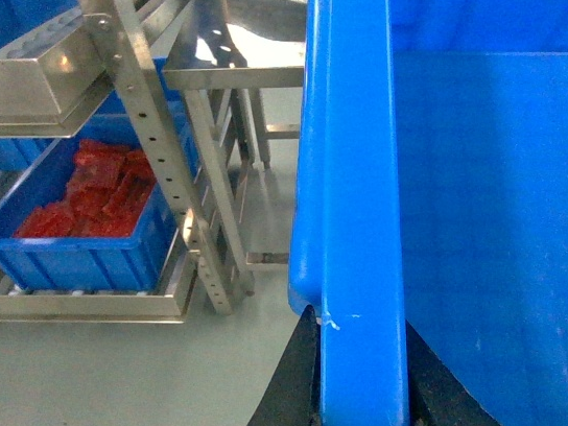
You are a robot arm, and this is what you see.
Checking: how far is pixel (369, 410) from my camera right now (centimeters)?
6.4 cm
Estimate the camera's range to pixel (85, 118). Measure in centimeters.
58.0 cm
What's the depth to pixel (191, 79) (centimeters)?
71.4 cm
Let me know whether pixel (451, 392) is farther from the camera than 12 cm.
No
